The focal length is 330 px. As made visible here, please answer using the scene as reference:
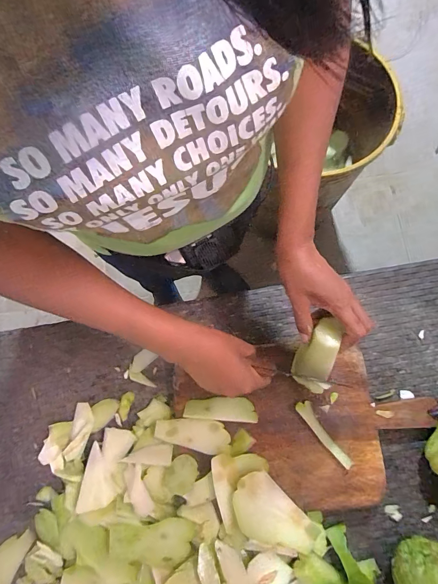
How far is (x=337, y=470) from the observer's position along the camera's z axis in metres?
0.47

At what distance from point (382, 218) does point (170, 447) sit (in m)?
1.24

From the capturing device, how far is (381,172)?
1364mm

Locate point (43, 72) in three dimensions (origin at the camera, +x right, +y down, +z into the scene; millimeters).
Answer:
(-80, -100, 151)

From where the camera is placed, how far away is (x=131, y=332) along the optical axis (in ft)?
1.10

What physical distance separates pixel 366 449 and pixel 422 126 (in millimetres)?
1476

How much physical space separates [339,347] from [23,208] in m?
0.35

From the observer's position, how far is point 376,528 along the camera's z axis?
485 mm

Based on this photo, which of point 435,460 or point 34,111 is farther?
point 435,460

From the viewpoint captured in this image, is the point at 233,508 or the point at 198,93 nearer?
the point at 198,93

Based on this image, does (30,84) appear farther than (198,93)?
No

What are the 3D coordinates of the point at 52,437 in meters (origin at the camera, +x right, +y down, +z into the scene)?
(-0.253, 0.221, 0.503)

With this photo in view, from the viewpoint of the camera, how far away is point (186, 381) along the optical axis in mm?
515

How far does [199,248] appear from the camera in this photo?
516mm

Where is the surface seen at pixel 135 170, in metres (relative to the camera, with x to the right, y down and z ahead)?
(-0.049, -0.072, 0.196)

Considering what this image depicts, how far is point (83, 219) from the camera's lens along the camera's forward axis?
208 millimetres

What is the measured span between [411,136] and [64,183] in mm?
1626

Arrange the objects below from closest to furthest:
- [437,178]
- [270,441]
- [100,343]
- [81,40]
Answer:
[81,40] < [270,441] < [100,343] < [437,178]

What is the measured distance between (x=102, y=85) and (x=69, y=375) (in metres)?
0.48

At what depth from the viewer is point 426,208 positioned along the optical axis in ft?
4.35

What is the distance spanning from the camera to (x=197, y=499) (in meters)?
0.46

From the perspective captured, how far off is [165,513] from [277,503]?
157 mm

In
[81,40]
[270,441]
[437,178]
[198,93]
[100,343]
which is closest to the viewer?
[81,40]
